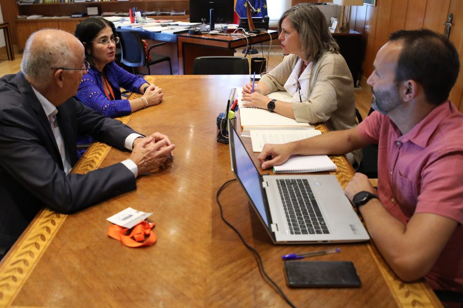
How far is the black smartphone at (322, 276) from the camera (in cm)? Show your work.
Opposite edges: (285, 274), (357, 274)
Actual size parallel to the image plane: about 17.5 cm
Size in pixels = 357 - 285 = 72 px
Focal length: about 380 px
Distance from the camera = focal length * actual size / size in pixels = 380 * 17.5 / 72 = 92.4 cm
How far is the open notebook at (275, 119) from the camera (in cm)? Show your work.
Opposite edges: (241, 126), (310, 125)
Actual size parallel to the image plane: about 34.5 cm
Size in pixels = sqrt((310 - 241)^2 + (126 - 125)^2) = 69 px
Distance from the camera = focal length * actual size / size in pixels = 380 * 34.5 / 69 = 190.0 cm
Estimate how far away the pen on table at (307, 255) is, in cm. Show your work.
Opposite edges: (281, 258), (339, 251)
Actual size parallel to the image plane: about 15.3 cm
Size in pixels = sqrt((339 - 281)^2 + (258 - 251)^2) = 58 px
Distance from the camera = focal length * actual size / size in pixels = 380 * 15.3 / 58 = 100.2 cm
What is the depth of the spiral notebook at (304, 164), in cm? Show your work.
Opposite edges: (273, 168), (336, 166)
Actual size parallel to the image plane: about 24.1 cm
Size in pixels = sqrt((336 - 273)^2 + (168 - 166)^2) = 63 px
Distance from the camera = focal length * actual size / size in pixels = 380 * 24.1 / 63 = 145.4 cm
